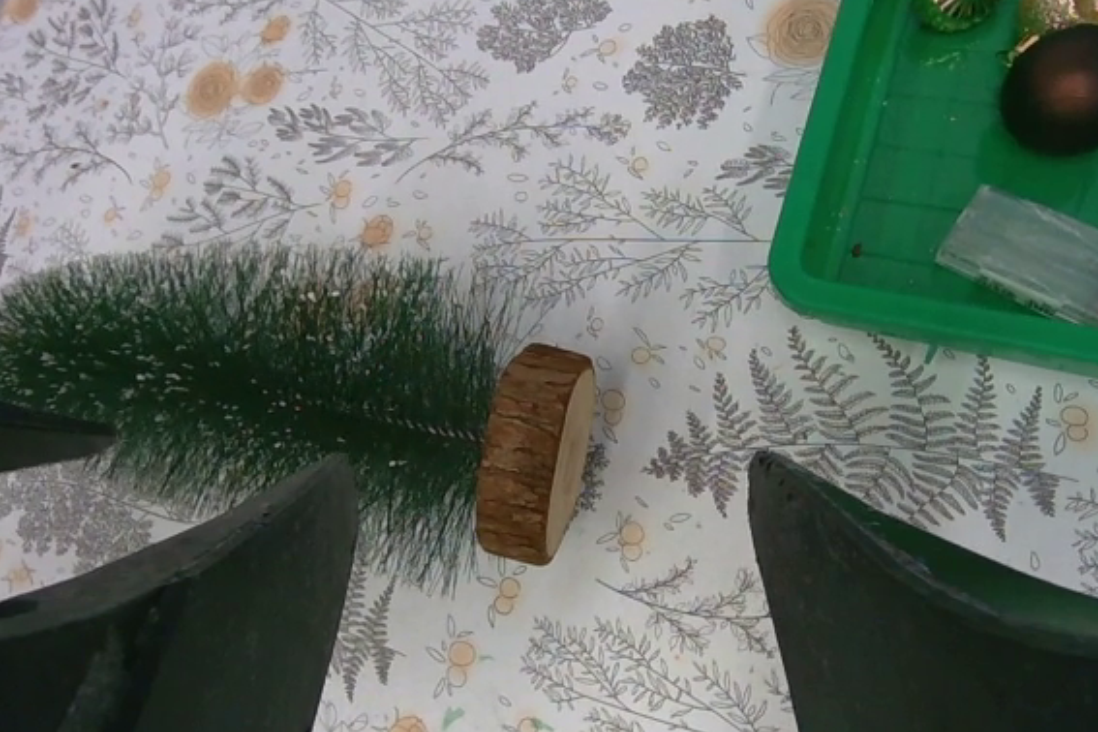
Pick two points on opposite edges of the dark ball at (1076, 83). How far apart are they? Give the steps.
Physical span ~ 4.6 cm
Opposite edges: (1076, 26), (1076, 153)
Span in the image = 153 - 26 = 127 px
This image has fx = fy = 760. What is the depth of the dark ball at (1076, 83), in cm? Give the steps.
Depth = focal length * physical span / span in the image = 760 * 4.6 / 127 = 27.5 cm
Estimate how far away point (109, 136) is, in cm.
50.0
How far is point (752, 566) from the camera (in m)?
0.31
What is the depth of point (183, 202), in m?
0.46
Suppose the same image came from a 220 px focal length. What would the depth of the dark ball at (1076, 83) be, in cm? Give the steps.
Depth = focal length * physical span / span in the image = 220 * 4.6 / 127 = 8.0 cm
